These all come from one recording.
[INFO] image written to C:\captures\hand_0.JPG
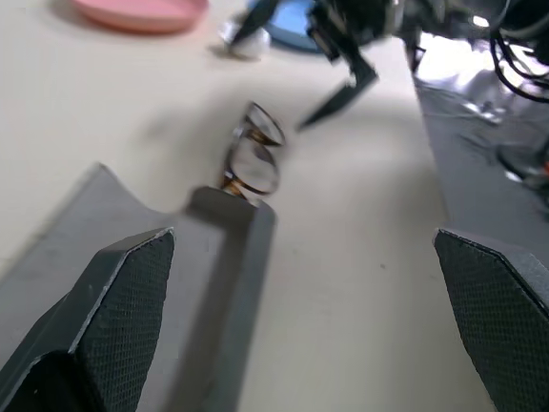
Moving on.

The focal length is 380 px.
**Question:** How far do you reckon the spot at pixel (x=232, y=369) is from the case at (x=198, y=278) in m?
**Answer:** 0.067 m

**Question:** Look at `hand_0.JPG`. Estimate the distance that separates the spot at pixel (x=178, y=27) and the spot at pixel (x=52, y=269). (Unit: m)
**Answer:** 0.393 m

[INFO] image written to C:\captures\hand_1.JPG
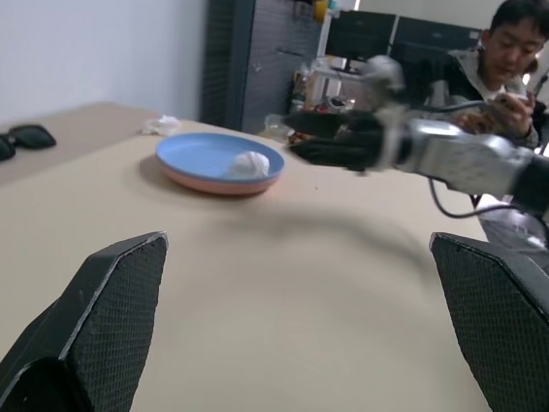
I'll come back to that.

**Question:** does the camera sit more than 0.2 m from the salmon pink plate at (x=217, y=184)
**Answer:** yes

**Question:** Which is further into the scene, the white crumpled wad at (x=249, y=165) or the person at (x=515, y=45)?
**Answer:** the person

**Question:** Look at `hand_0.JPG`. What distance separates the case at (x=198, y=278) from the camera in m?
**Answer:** 0.212 m

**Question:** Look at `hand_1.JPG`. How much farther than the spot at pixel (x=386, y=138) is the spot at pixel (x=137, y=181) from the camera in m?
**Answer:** 0.115 m

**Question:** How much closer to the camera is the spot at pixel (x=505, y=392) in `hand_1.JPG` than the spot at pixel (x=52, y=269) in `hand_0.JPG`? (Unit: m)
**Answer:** 0.124 m

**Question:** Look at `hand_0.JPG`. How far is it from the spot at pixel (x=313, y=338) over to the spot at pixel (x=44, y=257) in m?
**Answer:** 0.152 m

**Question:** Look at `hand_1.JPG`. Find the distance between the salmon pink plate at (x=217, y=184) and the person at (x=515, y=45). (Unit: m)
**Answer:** 1.051 m

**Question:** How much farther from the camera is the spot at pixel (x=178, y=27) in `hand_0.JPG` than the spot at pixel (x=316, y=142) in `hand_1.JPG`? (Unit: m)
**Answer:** 0.073 m

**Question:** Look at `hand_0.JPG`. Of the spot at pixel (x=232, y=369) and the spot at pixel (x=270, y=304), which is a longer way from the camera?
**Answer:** the spot at pixel (x=270, y=304)

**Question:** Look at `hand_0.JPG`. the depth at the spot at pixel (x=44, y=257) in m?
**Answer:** 0.200 m

